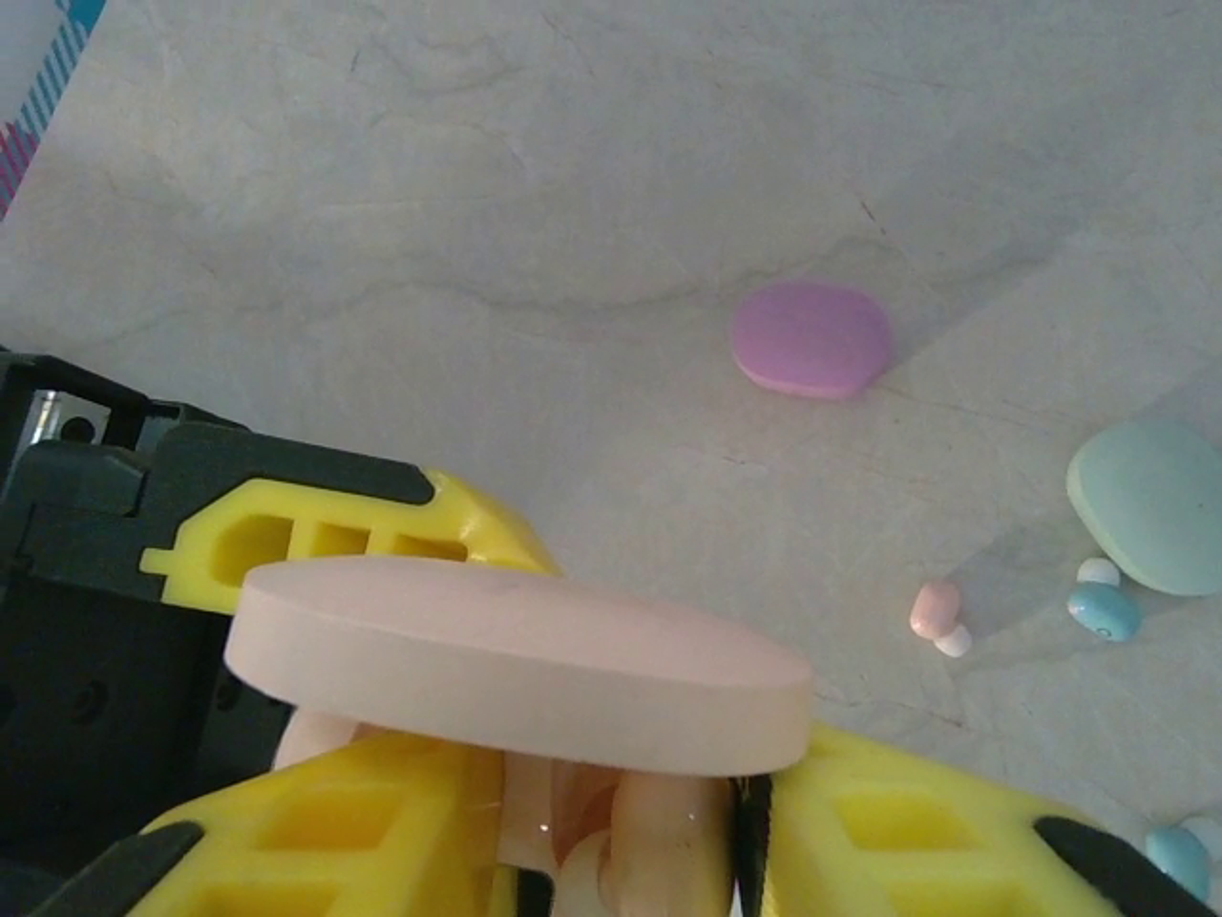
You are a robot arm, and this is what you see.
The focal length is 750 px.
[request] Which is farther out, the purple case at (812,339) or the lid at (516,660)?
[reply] The purple case
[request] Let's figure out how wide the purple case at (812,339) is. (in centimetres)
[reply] ~4.3 centimetres
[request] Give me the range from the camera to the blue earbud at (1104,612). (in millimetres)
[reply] ~247 millimetres
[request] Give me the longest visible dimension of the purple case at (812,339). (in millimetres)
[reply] ~60 millimetres
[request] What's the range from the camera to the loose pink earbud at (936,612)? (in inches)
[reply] ~10.4 inches
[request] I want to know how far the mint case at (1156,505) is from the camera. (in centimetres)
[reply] ~23.6 centimetres
